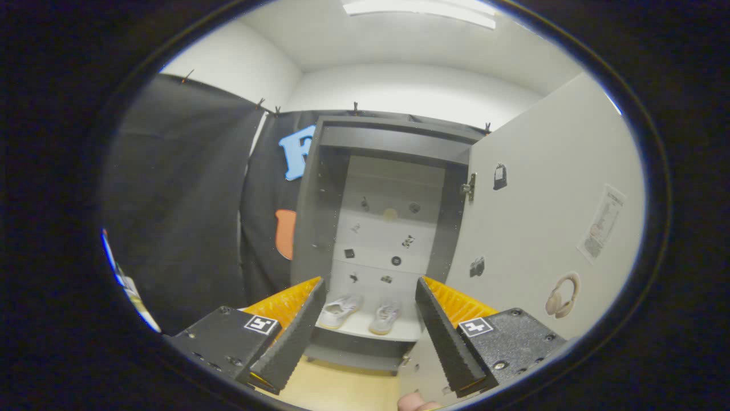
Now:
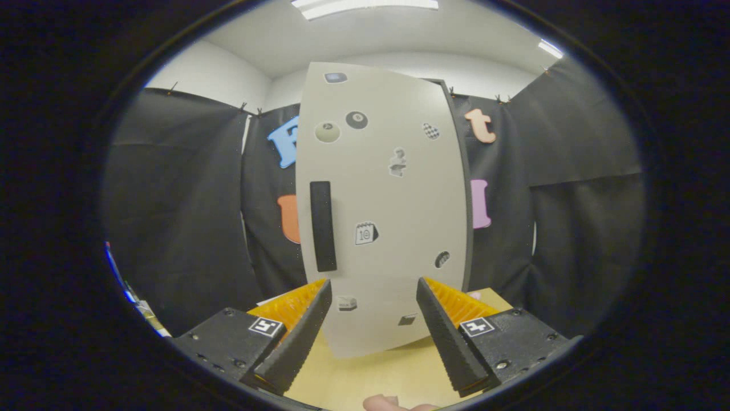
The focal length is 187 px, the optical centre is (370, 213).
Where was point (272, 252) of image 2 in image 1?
[263, 261]
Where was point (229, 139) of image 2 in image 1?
[240, 137]
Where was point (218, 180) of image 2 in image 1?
[220, 180]
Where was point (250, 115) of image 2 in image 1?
[267, 112]
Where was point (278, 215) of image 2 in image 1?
[274, 227]
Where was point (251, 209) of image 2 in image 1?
[249, 214]
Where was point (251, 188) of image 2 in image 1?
[253, 193]
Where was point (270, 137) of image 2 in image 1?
[281, 142]
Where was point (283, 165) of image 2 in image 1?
[288, 177]
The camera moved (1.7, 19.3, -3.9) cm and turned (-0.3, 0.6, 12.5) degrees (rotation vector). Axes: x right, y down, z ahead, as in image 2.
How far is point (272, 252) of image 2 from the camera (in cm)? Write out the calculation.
Same point in image 1: (263, 261)
Lens distortion: too large to triangulate
Estimated depth ≈ 100.3 cm
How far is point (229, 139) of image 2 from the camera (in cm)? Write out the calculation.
Same point in image 1: (240, 137)
Lens distortion: too large to triangulate
Estimated depth ≈ 85.1 cm
